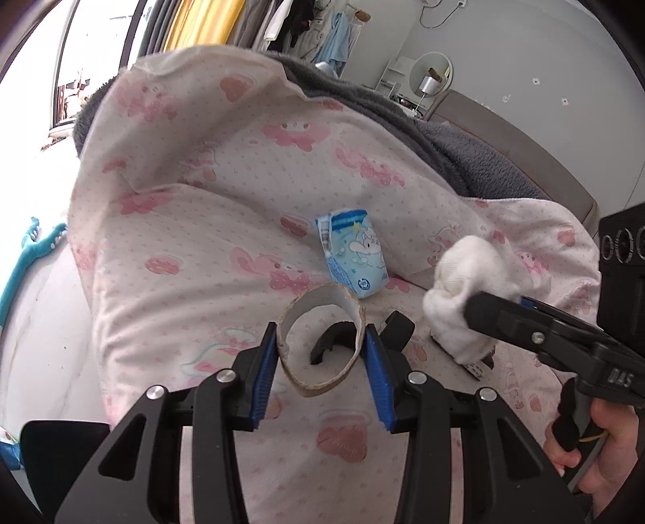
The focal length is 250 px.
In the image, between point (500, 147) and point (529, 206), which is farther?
point (500, 147)

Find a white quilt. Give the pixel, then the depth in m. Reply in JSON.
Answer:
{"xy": [202, 210], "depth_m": 0.210}

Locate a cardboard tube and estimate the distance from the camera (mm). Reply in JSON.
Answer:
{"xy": [323, 343], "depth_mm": 139}

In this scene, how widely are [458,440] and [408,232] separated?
0.195m

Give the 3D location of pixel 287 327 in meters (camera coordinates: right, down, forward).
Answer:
(-0.017, 0.030, 0.121)

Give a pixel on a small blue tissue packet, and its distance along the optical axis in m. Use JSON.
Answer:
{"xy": [351, 258], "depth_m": 0.207}

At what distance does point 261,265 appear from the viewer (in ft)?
0.625

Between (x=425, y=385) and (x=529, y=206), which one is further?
(x=529, y=206)

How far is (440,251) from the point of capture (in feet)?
0.804

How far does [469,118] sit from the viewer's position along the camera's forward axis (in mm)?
1442

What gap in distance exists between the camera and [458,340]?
0.354ft

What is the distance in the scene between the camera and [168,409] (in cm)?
6.1

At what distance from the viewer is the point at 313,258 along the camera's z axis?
227 millimetres

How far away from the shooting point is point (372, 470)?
0.099 m

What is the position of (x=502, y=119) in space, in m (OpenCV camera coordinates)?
(1.445, -1.173, 1.293)

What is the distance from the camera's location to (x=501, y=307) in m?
0.087

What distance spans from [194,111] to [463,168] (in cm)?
36.5

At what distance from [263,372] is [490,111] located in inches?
90.12

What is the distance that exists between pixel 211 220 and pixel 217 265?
0.192 feet

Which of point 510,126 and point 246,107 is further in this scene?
point 510,126
